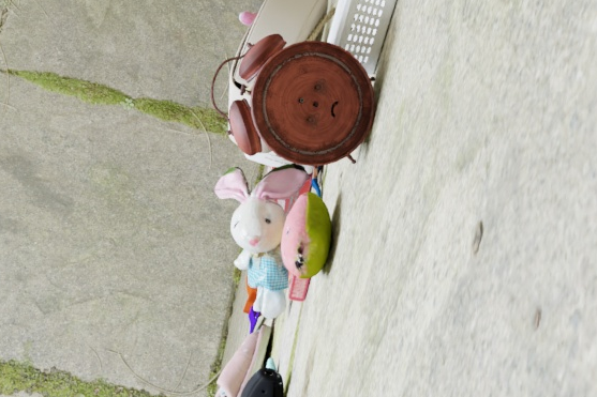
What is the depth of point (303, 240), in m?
1.007
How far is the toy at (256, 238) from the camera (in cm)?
129.4
